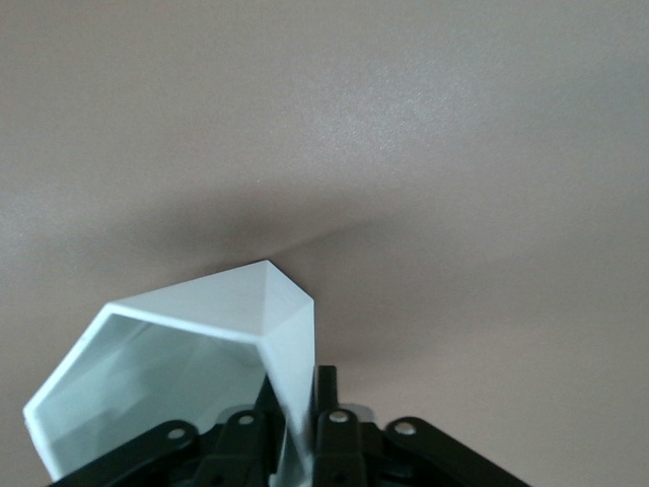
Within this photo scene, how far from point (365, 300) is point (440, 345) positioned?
0.05 metres

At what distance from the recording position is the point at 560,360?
8.43 inches

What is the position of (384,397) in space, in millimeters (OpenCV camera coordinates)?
(32, 85, 219)

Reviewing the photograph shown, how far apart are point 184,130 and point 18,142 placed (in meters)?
0.08

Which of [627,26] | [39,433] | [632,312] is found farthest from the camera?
[632,312]

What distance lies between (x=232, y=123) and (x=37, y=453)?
0.723 feet

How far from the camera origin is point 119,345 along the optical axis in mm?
152

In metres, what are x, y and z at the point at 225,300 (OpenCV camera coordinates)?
(-0.039, 0.021, 0.149)

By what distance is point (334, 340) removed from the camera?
0.21 metres

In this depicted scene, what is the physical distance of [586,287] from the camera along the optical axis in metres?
0.21

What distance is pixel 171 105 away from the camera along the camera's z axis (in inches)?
7.37

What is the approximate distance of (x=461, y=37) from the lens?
18.1 cm

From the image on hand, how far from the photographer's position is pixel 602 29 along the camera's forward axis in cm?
18.1

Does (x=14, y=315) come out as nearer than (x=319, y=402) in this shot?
No

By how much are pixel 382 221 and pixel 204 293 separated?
0.306 ft

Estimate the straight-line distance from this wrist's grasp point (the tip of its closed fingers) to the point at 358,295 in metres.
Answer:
0.06

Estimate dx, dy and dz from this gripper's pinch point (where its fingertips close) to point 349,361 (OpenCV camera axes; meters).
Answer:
(0.023, 0.004, 0.051)

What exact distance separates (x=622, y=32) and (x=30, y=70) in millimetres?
277

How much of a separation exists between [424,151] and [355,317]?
0.301 ft

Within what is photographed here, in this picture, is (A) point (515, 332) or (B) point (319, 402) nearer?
(B) point (319, 402)

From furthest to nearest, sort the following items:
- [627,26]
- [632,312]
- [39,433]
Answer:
[632,312] > [627,26] > [39,433]

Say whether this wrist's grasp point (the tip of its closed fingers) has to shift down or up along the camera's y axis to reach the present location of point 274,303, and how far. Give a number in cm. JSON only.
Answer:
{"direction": "up", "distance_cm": 3.7}

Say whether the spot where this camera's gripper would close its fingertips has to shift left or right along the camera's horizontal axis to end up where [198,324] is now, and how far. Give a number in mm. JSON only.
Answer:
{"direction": "left", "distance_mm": 30}

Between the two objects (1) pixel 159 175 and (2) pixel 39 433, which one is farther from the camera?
(1) pixel 159 175

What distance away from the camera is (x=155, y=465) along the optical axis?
0.325 feet

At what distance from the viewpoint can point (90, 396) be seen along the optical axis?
14.1 cm

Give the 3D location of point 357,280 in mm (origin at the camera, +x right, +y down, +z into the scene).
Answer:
(16, 18, 205)
